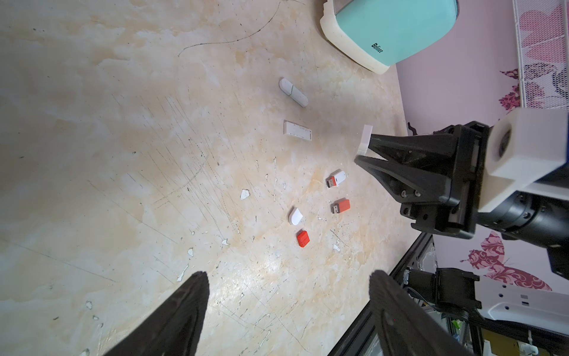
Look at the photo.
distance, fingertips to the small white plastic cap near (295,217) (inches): 7.6
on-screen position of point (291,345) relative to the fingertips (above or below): below
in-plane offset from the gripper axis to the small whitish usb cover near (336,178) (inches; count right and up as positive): (3.7, -3.5)
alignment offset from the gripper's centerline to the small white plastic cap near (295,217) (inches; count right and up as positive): (0.5, -3.8)
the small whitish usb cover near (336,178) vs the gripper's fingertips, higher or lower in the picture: higher
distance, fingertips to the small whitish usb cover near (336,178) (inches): 11.4
